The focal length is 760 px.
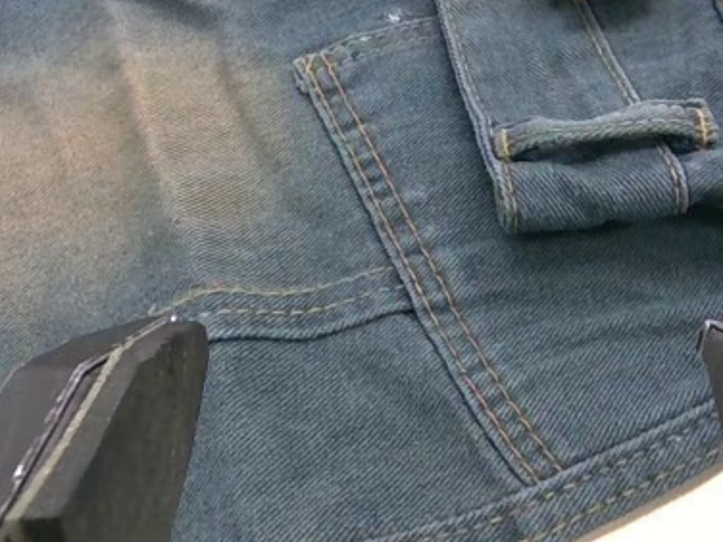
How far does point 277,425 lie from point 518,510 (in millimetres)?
49

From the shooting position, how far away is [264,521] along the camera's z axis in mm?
137

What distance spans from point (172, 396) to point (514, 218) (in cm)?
9.5

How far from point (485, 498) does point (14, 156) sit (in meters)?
0.145

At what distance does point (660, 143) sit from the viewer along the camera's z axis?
164 millimetres

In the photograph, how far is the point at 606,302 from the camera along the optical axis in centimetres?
16.0

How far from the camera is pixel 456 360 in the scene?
15.5 centimetres

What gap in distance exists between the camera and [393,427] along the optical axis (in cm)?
15.0

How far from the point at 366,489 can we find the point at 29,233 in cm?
10.3

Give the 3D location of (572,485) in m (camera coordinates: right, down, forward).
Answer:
(0.040, 0.041, 0.139)

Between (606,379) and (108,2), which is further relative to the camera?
(108,2)

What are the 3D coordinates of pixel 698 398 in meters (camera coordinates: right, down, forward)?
(0.068, 0.026, 0.146)

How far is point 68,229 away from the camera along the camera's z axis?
184 mm

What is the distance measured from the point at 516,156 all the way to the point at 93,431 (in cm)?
12.0

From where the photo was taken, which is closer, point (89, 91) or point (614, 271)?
point (614, 271)

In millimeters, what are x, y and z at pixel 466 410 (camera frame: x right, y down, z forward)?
(21, 28, 149)

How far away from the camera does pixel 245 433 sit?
0.148m

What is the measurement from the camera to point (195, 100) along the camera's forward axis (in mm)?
200

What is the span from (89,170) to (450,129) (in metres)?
0.090

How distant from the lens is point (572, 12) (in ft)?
0.636
